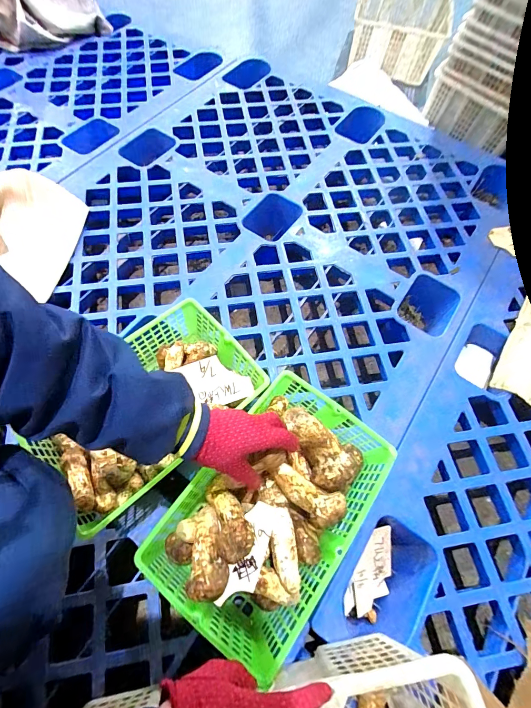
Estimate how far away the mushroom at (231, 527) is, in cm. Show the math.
Endpoints: (222, 490), (237, 562)
True span: about 10.2 cm
Apparent span = sqrt((237 - 222)^2 + (562 - 490)^2) = 74 px
Focal length: about 320 px
Depth = focal length * true span / apparent span = 320 * 10.2 / 74 = 44.1 cm
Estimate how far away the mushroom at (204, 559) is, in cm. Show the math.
Endpoints: (213, 507), (202, 602)
True span: about 12.6 cm
Apparent span = sqrt((213 - 202)^2 + (602 - 507)^2) = 96 px
Depth = focal length * true span / apparent span = 320 * 12.6 / 96 = 42.0 cm
